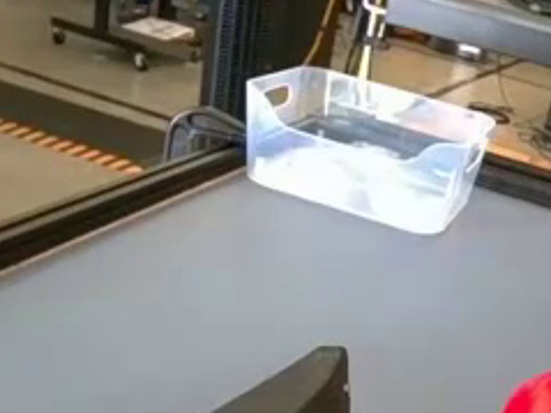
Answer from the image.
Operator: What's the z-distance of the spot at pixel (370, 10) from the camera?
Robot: 105 cm from the camera.
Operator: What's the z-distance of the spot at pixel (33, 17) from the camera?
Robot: 501 cm from the camera.
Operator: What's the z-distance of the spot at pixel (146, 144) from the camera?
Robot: 333 cm from the camera.
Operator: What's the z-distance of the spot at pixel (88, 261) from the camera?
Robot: 51 cm from the camera.
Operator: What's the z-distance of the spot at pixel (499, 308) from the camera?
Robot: 51 cm from the camera.
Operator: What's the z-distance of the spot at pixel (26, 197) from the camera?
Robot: 276 cm from the camera.
